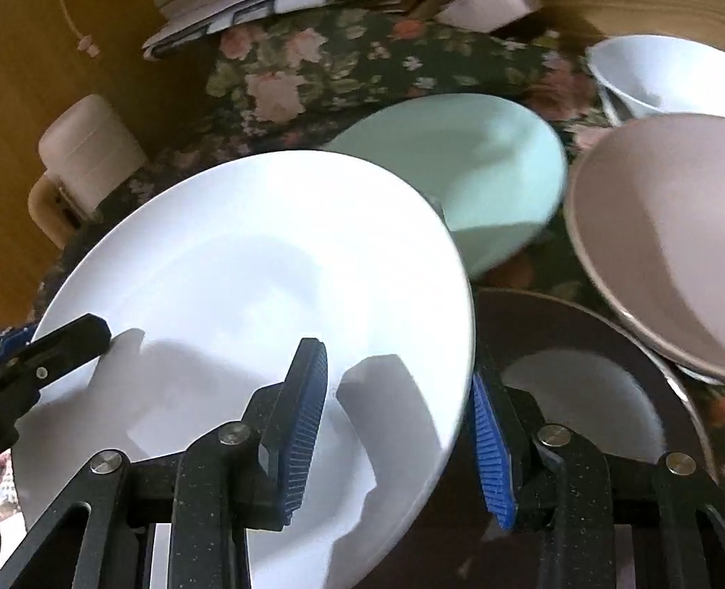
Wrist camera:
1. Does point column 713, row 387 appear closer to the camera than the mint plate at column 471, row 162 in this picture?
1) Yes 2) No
1
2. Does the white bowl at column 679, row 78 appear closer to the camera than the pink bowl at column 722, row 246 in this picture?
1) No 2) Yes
1
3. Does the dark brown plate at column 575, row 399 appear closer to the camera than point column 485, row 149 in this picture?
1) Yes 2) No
1
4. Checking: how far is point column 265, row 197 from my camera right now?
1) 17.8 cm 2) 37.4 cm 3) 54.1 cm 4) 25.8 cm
1
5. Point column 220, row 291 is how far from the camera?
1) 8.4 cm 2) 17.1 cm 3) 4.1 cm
2
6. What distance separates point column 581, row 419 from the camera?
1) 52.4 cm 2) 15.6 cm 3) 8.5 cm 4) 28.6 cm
2
